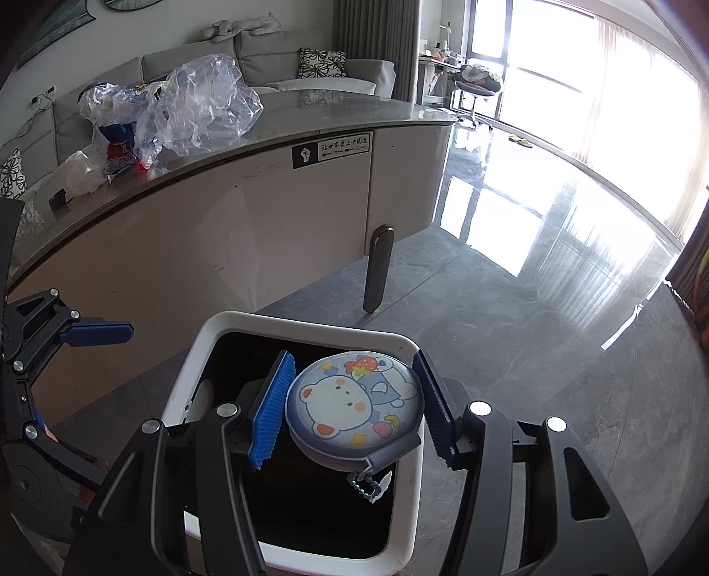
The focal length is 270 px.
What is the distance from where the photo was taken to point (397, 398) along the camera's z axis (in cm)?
9.3

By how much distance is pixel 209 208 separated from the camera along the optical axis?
0.250 m

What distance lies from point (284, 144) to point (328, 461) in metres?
0.292

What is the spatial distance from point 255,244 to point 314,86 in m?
1.599

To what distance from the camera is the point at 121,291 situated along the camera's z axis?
0.219m

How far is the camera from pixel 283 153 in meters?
0.268

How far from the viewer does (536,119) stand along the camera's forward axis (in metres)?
2.376

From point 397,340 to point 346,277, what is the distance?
0.483m

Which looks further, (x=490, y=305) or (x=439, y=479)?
(x=490, y=305)

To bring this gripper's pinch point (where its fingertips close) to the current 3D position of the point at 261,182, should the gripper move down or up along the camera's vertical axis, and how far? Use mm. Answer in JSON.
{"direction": "up", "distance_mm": 157}

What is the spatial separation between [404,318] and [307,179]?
401 millimetres

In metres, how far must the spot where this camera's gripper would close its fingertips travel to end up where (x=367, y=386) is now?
0.030

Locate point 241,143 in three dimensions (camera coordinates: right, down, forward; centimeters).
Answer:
(-11.8, -15.4, 23.7)

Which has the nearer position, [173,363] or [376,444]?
[376,444]

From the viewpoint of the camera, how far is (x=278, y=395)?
94 millimetres

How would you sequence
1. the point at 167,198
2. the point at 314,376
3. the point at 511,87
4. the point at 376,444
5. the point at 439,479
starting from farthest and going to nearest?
the point at 511,87
the point at 439,479
the point at 167,198
the point at 314,376
the point at 376,444

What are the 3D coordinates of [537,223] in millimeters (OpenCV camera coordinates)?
(840, -307, 1015)

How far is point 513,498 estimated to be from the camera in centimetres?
32.4

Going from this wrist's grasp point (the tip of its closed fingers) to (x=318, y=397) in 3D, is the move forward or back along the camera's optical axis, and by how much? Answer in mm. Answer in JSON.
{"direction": "back", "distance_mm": 34}

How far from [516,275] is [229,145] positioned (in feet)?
2.691

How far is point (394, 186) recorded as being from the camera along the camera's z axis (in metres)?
0.418

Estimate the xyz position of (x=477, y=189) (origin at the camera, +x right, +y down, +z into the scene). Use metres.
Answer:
(0.617, -0.506, 1.196)

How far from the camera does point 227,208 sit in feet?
0.872

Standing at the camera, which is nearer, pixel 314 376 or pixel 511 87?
pixel 314 376

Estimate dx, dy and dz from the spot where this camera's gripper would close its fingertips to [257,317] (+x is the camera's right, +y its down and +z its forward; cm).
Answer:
(-9.0, -1.1, 11.0)

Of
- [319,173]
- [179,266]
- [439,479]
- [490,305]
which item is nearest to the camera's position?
[179,266]

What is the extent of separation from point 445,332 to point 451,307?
0.083 meters
